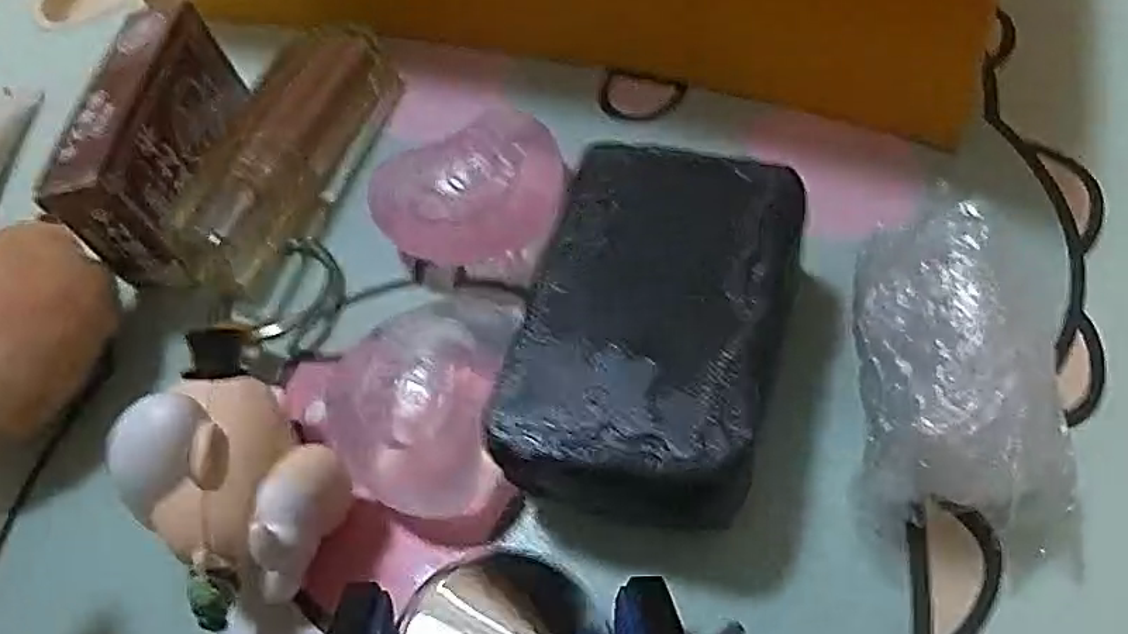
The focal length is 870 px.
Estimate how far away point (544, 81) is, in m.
0.190
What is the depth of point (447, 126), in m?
0.191
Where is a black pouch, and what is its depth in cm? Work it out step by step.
Position in the image: (633, 388)
Opposite edges: (528, 302), (777, 360)
Apparent size = √((777 - 528)² + (360 - 302)²) = 256 px
True size ≈ 3.8 cm
Depth = focal length · true size / apparent size = 870 · 3.8 / 256 = 12.9 cm
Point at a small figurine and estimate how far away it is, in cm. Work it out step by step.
Position in the image: (203, 458)
Opposite edges: (174, 387), (298, 589)
Apparent size = √((298 - 174)² + (589 - 387)²) = 237 px
True size ≈ 3.8 cm
Depth = focal length · true size / apparent size = 870 · 3.8 / 237 = 13.9 cm
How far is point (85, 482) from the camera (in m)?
0.170
